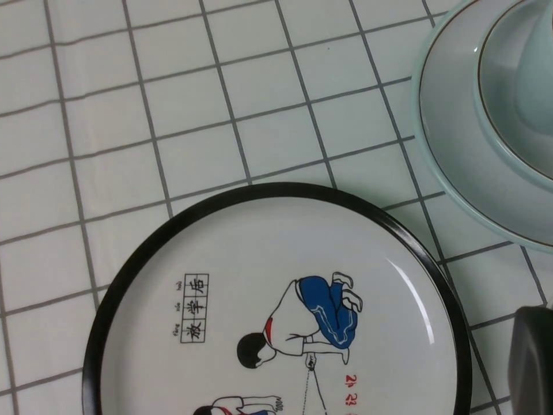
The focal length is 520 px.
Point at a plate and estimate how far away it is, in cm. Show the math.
Location: (279, 309)
Edge pixels: (103, 299), (455, 299)
Span in the image = 455 - 103 = 352 px
Physical span ≈ 17.7 cm
Distance = focal length * physical span / span in the image = 520 * 17.7 / 352 = 26.1 cm
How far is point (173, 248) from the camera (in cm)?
27.5
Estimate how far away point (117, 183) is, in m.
0.300
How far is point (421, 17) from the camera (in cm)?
34.7
